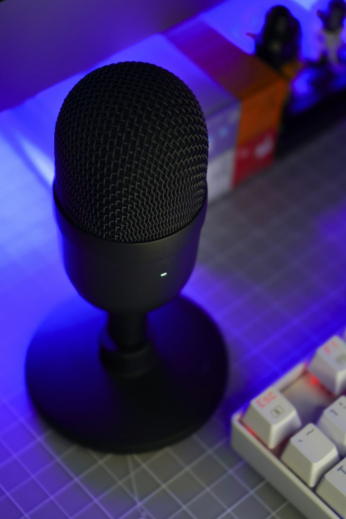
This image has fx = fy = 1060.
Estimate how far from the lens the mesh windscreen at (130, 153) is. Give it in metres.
0.368 metres
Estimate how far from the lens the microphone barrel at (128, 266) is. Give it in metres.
0.408 metres
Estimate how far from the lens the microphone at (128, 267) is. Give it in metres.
0.408 metres
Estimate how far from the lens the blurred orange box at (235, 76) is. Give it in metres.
0.485 metres
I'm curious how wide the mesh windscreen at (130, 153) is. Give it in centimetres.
6.4 centimetres
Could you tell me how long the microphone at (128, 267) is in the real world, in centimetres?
15.3 centimetres
